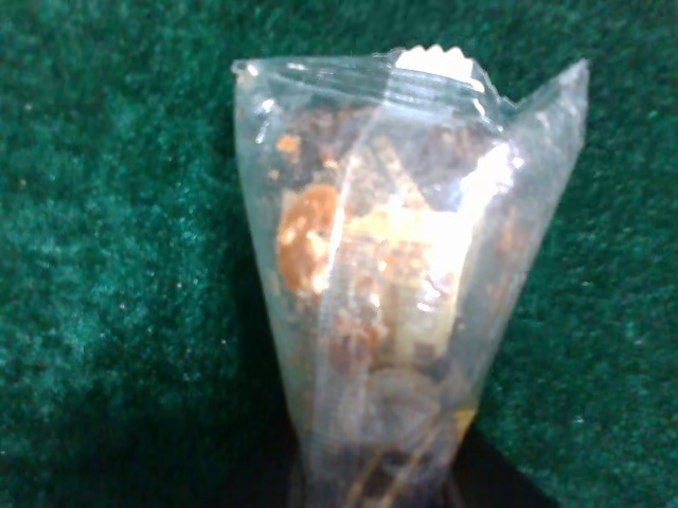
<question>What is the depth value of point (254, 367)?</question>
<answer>13 centimetres</answer>
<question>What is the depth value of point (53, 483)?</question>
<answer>13 centimetres</answer>
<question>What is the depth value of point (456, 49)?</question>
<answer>12 centimetres</answer>
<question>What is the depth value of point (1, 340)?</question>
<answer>13 centimetres</answer>
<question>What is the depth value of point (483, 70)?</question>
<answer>12 centimetres</answer>
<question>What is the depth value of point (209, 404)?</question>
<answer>13 centimetres</answer>
